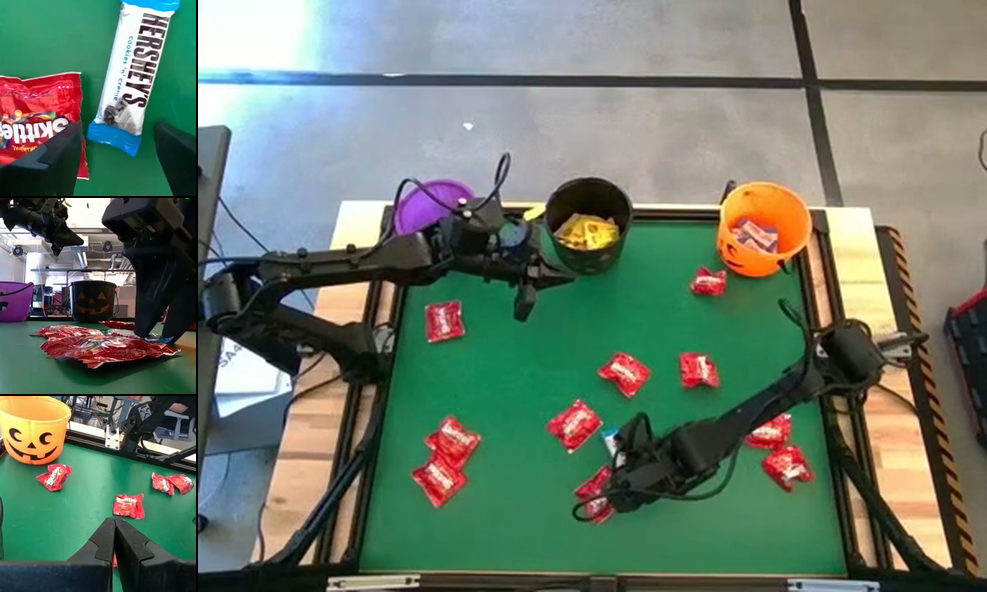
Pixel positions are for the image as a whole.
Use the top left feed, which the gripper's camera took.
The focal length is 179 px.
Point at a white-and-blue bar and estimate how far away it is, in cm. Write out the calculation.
Position in the image: (129, 75)
Edge pixels: (108, 63), (155, 76)
Size in pixels = sqrt((155 - 108)**2 + (76 - 63)**2) = 49 px
Actual size ~ 2.7 cm
Depth = focal length * actual size / size in pixels = 179 * 2.7 / 49 = 9.9 cm
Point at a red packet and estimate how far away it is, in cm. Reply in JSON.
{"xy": [32, 125], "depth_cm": 11.8}
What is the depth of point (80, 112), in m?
0.114
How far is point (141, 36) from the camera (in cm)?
9.6
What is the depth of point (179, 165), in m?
0.077
